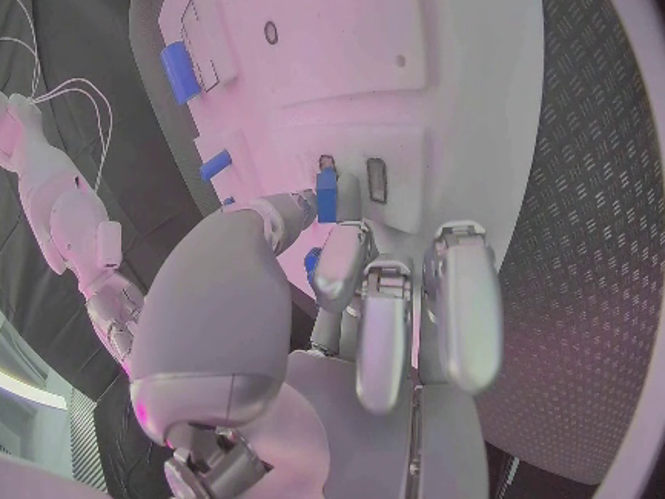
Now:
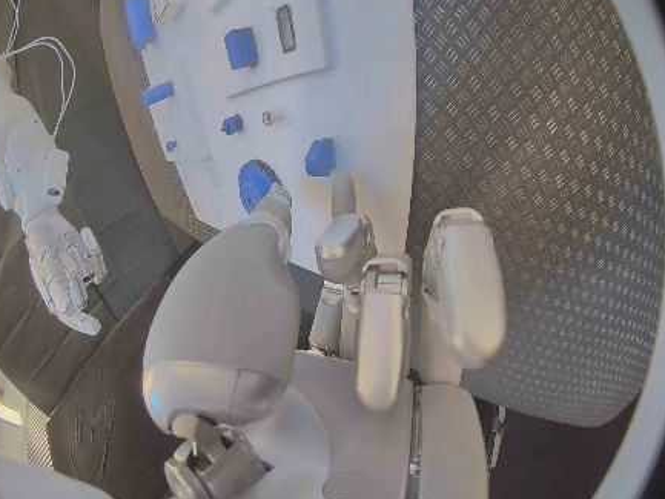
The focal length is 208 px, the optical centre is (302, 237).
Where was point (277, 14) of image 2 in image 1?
[369, 160]
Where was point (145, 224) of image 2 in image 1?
[190, 226]
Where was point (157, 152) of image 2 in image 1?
[207, 185]
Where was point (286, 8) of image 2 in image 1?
[382, 161]
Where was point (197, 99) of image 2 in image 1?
[258, 173]
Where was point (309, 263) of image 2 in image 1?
hidden
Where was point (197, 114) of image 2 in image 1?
[259, 186]
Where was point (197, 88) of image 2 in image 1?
[259, 164]
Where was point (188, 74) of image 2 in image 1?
[247, 149]
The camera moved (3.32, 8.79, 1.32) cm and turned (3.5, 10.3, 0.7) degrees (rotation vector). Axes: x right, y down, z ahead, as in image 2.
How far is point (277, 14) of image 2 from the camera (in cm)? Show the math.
In image 1: (369, 160)
Lens distortion: too large to triangulate
Depth by eye ≈ 10.6 cm
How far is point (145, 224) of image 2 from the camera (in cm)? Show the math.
In image 1: (190, 226)
Lens distortion: too large to triangulate
Depth by eye ≈ 106.7 cm
